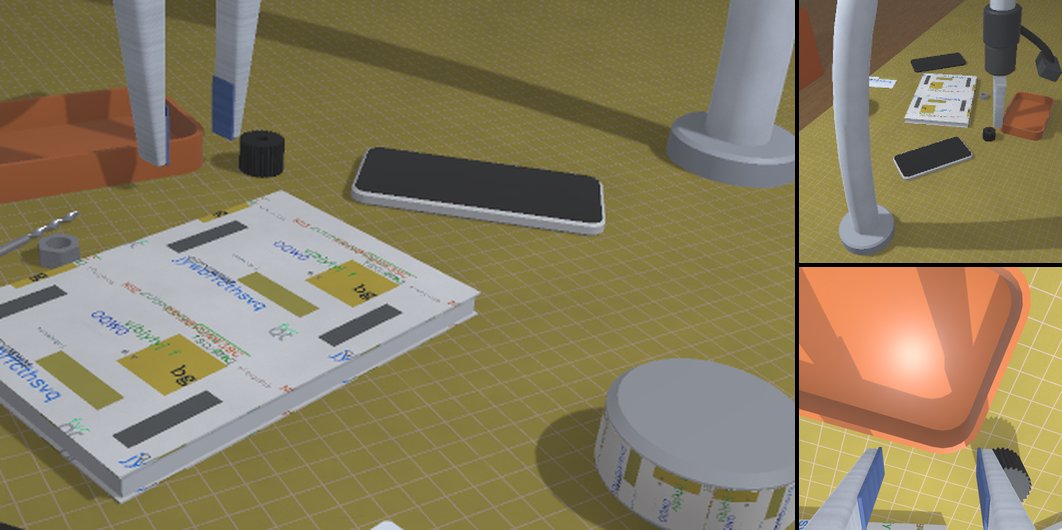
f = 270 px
Query: So how far away from us is the tray seen at (894, 347) in this picture?
1) 7.5 cm
2) 14.1 cm
Result: 2
Query: Is the spot at (814, 355) at a shallower depth than the spot at (1057, 495)?
1) Yes
2) No
Result: 1
Query: The spot at (1006, 328) — depth?
1) 13.0 cm
2) 24.5 cm
Result: 1
Query: The spot at (870, 385) and the spot at (970, 489): which one is nearer to the camera?
1) the spot at (870, 385)
2) the spot at (970, 489)
Result: 1
